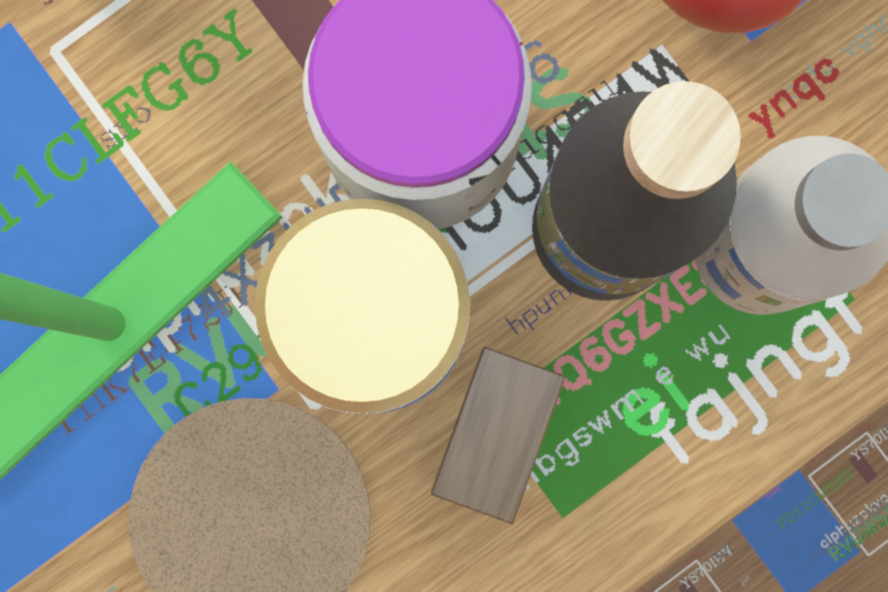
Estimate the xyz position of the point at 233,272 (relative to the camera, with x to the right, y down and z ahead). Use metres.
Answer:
(-0.086, -0.010, 0.689)

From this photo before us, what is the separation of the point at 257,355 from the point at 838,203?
0.837 ft

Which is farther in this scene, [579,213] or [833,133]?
[833,133]

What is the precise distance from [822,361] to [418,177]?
21.4 centimetres

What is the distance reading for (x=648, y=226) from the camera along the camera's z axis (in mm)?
518

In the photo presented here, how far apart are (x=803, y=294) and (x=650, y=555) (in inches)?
5.88

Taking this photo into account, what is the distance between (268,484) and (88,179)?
0.145 metres

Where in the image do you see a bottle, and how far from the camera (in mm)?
[637,190], 487 mm

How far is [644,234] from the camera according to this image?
52.4cm

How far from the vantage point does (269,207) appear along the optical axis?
0.679 metres

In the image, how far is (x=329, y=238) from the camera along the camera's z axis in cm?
57.9

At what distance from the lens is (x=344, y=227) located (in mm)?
580

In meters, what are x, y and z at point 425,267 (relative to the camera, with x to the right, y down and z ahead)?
(-0.006, -0.010, 0.579)

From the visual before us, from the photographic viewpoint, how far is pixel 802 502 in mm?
1553

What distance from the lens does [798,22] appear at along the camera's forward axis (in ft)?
2.282

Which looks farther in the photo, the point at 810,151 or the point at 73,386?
the point at 73,386

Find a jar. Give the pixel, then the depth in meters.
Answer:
(419, 102), 0.564 meters

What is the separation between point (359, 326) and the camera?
1.894 ft

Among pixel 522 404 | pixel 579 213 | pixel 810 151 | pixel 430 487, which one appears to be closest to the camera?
pixel 579 213
